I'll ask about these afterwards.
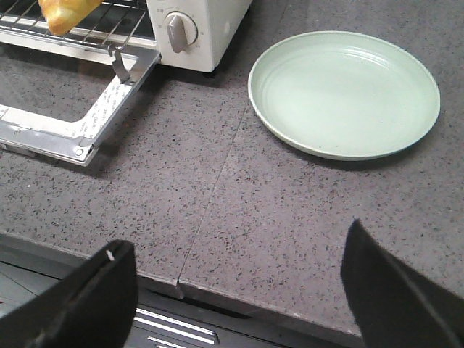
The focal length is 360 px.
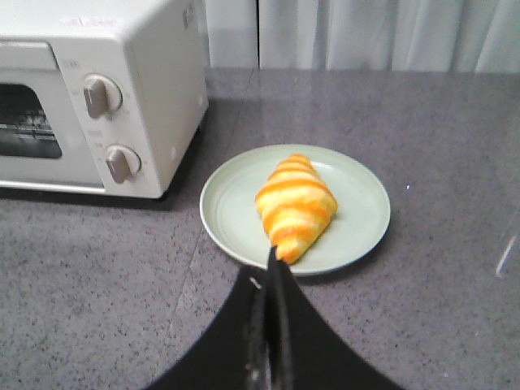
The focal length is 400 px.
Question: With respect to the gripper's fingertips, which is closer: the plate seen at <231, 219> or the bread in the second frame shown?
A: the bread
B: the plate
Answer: A

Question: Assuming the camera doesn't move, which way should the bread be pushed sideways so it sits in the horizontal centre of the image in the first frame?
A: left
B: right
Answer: B

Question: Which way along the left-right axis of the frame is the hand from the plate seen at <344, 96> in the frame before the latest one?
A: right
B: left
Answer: B

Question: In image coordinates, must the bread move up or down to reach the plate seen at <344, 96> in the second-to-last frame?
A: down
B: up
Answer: A

